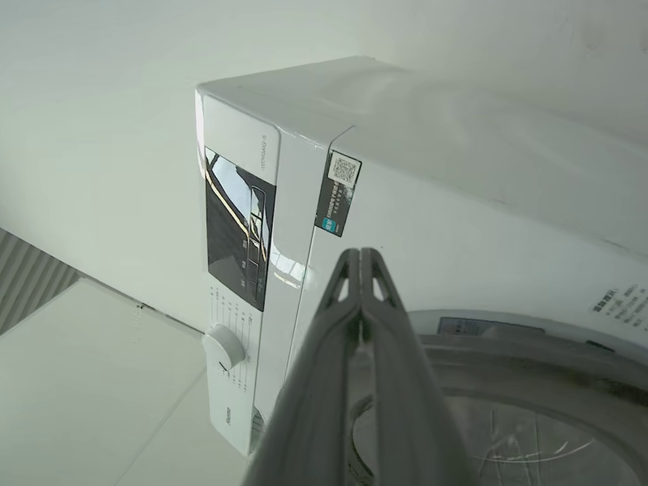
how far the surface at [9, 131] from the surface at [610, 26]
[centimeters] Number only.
193.7
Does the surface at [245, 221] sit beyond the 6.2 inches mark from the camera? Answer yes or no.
Yes.
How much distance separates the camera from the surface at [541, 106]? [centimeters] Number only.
63.2
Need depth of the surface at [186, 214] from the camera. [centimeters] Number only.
121.0
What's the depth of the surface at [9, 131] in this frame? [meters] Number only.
1.358
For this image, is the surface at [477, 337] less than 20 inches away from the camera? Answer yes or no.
Yes.
